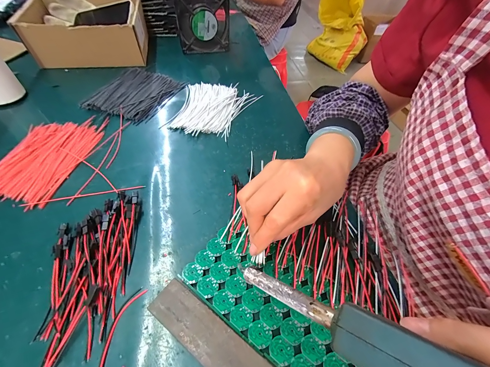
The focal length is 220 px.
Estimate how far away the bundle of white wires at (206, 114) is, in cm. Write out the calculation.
Opposite edges: (161, 126), (262, 95)
Real span ~ 19.9 cm
Apparent span = sqrt((262 - 161)**2 + (126 - 95)**2) = 106 px
Distance = focal length * real span / apparent span = 220 * 19.9 / 106 = 41.3 cm
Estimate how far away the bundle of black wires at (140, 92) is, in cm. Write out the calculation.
Opposite edges: (81, 106), (186, 84)
Real span ~ 21.2 cm
Apparent span = sqrt((186 - 81)**2 + (106 - 84)**2) = 107 px
Distance = focal length * real span / apparent span = 220 * 21.2 / 107 = 43.6 cm
